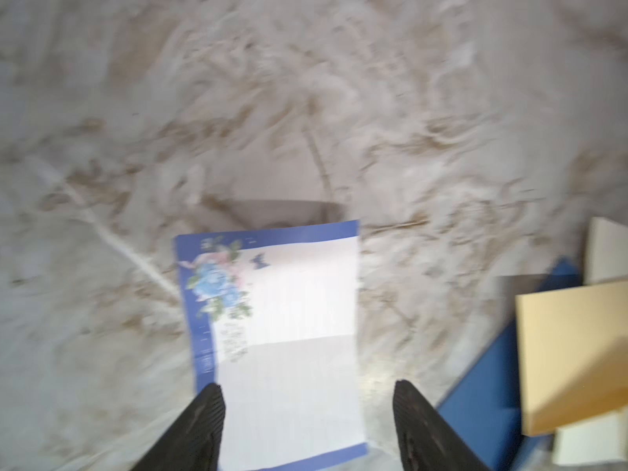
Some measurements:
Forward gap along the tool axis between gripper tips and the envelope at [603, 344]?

11.6 centimetres along the approach axis.

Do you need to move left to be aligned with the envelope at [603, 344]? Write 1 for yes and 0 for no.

0

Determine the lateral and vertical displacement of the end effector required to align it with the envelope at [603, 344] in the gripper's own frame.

It's 27.2 centimetres to the right and 9.8 centimetres down in the gripper's frame.

